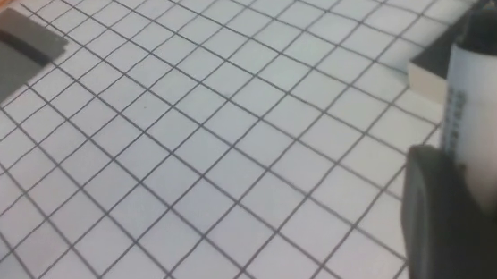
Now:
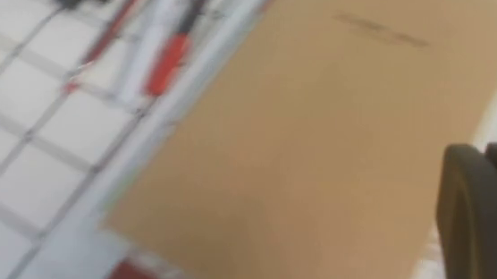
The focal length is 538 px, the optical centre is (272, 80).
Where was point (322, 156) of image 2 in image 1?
out of view
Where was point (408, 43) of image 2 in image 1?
out of view
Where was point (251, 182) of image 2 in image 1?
out of view
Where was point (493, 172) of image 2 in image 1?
on the gripper
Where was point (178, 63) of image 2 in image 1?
out of view
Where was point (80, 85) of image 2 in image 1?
out of view
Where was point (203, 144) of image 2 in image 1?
out of view
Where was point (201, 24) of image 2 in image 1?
out of view
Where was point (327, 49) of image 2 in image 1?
out of view
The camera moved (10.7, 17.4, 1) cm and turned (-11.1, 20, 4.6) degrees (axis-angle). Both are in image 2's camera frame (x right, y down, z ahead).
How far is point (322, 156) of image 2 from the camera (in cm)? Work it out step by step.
In image 1: out of view, so can't triangulate
Estimated depth ≈ 28.1 cm
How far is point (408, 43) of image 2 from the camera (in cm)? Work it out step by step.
In image 1: out of view, so can't triangulate
Estimated depth ≈ 31.5 cm
